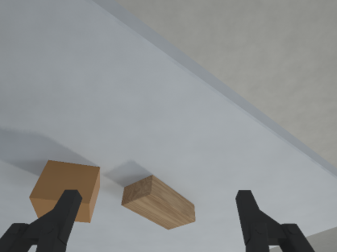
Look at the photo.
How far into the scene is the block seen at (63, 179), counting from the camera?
9.1 in from the camera.

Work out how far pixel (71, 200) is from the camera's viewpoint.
Maybe 4.4 in.

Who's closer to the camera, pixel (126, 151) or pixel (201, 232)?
The closer one is pixel (126, 151).

